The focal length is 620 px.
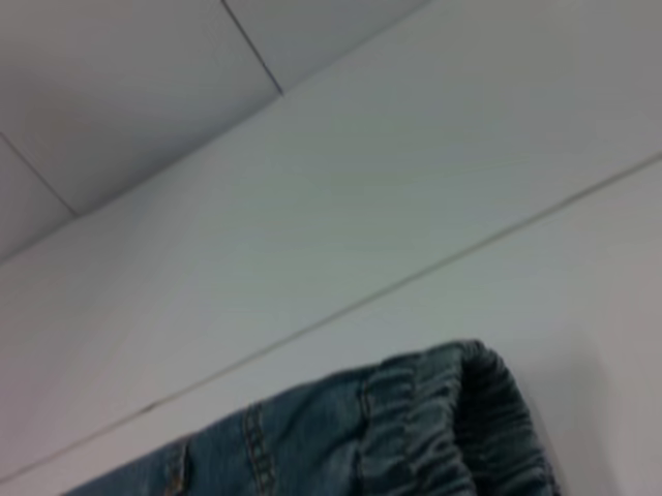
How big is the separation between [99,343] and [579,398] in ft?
1.427

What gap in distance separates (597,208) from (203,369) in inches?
10.47

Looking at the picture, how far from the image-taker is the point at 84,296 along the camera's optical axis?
69.3 cm

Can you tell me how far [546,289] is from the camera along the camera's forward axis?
0.309 metres

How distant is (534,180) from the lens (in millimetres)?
390

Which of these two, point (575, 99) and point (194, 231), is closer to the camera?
point (575, 99)

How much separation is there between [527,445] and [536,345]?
0.188 feet

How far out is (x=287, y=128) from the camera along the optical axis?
0.785m

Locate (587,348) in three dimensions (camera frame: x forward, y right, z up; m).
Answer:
(0.268, 0.106, -0.042)

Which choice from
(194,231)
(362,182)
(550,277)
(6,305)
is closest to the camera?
(550,277)

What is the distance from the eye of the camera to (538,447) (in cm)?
23.6

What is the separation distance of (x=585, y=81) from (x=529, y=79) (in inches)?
2.45

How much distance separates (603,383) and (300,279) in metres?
0.242

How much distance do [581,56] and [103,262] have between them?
1.841ft

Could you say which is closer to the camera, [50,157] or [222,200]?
[222,200]

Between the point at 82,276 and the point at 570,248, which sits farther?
the point at 82,276

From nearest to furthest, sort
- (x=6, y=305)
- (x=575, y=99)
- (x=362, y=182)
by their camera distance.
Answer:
1. (x=575, y=99)
2. (x=362, y=182)
3. (x=6, y=305)

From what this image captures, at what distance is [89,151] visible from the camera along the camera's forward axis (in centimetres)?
93.3

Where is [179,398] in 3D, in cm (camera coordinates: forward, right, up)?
(40.9, -10.3, -9.7)

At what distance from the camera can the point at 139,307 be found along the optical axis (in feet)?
1.894

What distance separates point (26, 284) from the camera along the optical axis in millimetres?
868

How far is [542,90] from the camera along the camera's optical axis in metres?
0.483

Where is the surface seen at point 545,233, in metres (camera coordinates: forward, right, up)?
(0.344, 0.114, 0.009)
